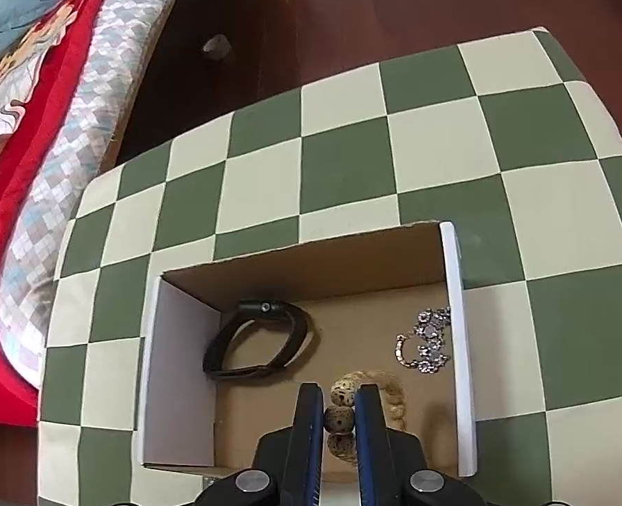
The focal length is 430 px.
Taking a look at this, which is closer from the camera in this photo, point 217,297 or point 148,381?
point 148,381

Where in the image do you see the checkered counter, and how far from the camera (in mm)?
(584, 302), 218 mm

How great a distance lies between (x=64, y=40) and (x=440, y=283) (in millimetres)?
925

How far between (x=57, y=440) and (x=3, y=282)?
0.766 ft

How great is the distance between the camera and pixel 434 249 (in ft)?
0.73

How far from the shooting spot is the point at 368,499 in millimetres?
75

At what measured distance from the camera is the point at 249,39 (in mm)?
1332

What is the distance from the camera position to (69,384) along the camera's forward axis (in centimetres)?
36.2

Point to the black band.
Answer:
[258, 347]

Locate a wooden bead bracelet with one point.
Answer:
[388, 396]

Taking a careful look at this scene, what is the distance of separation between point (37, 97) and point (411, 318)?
0.78 m

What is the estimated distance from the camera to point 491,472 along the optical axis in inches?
7.90

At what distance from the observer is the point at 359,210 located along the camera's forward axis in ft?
1.02

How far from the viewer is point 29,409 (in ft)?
1.67

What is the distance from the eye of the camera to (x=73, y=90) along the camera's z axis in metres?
0.64

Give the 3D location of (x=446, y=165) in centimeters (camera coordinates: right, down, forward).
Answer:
(9.8, -6.5, 29.7)

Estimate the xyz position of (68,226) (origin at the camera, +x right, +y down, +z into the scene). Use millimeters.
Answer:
(-304, -39, 475)

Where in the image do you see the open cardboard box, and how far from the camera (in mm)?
(314,254), 239 mm

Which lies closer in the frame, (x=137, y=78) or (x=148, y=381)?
(x=148, y=381)

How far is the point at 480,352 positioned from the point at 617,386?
89 millimetres

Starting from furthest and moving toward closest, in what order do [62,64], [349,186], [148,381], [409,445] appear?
[62,64]
[349,186]
[148,381]
[409,445]
